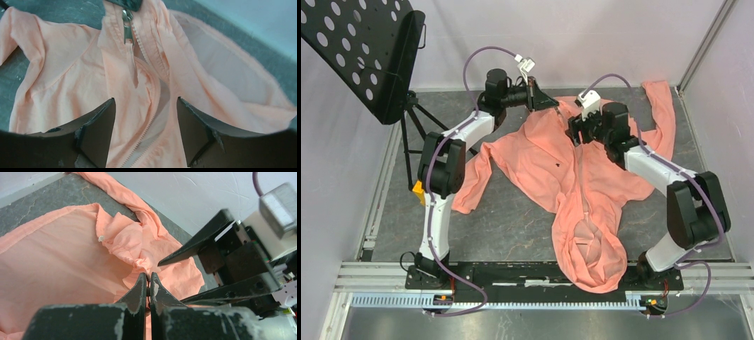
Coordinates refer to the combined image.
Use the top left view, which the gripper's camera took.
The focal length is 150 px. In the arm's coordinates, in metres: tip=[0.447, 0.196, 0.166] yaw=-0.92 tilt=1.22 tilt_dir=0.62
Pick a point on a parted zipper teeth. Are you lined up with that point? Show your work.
Parted zipper teeth: pixel (158, 105)
Where the gripper would land, going straight down: (141, 117)
Offset right in the image ≈ 0.032 m
Offset up in the image ≈ 0.024 m
Image right, in the arm's axes = (cos(yaw), sin(yaw)) = (cos(-0.92), sin(-0.92)) = (0.606, -0.796)
Image up, in the arm's axes = (-sin(yaw), cos(yaw)) = (0.796, 0.606)
Move = offset right · image right + offset up · image up = 0.032 · (0.606, -0.796) + 0.024 · (0.796, 0.606) = (0.038, -0.011) m
Goal = tip + move = (0.447, 0.196) + (0.038, -0.011) = (0.485, 0.185) m
Length of the move = √(0.038² + (-0.011)²) = 0.040 m
Lined up (within 0.02 m)? 0.040 ≥ 0.02, so no
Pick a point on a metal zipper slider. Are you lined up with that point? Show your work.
Metal zipper slider: pixel (127, 22)
Where the gripper would land, going straight down: (141, 117)
Offset right in the image ≈ -0.020 m
Offset up in the image ≈ 0.063 m
Image right, in the arm's axes = (cos(yaw), sin(yaw)) = (cos(-0.92), sin(-0.92)) = (0.606, -0.796)
Image up, in the arm's axes = (-sin(yaw), cos(yaw)) = (0.796, 0.606)
Move = offset right · image right + offset up · image up = -0.020 · (0.606, -0.796) + 0.063 · (0.796, 0.606) = (0.038, 0.054) m
Goal = tip + move = (0.447, 0.196) + (0.038, 0.054) = (0.485, 0.250) m
Length of the move = √(0.038² + 0.054²) = 0.066 m
Lined up (within 0.02 m)? 0.066 ≥ 0.02, so no
